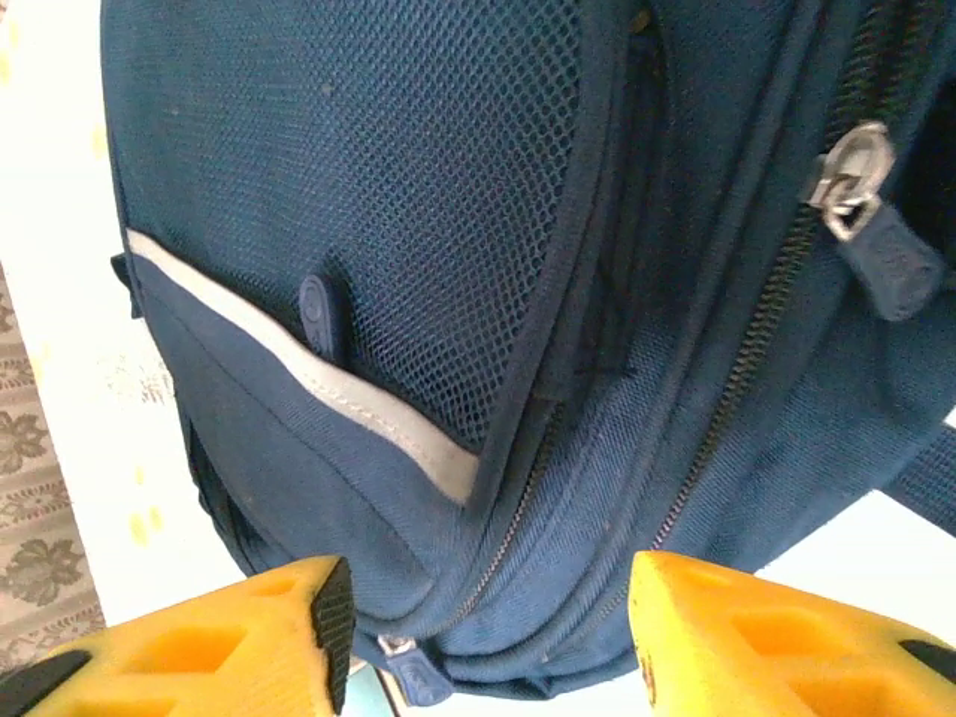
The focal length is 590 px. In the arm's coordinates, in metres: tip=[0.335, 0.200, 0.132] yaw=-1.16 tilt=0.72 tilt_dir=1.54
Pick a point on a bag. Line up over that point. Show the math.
Bag: at (502, 298)
Going straight down, the gripper lands at: (582, 517)
Gap right in the picture ≈ -0.006 m
Gap up in the picture ≈ 0.044 m
Picture right, in the arm's axes = (cos(yaw), sin(yaw)) = (cos(-1.16), sin(-1.16)) = (0.399, -0.917)
Picture up, in the arm's axes = (-sin(yaw), cos(yaw)) = (0.917, 0.399)
Move = gap right × picture right + gap up × picture up = -0.006 × (0.399, -0.917) + 0.044 × (0.917, 0.399) = (0.038, 0.023) m
New position = tip + move = (0.335, 0.200) + (0.038, 0.023) = (0.373, 0.223) m
Distance to move = √(0.038² + 0.023²) = 0.044 m
Lined up before the move (within 0.02 m)? 0.044 ≥ 0.02, so no
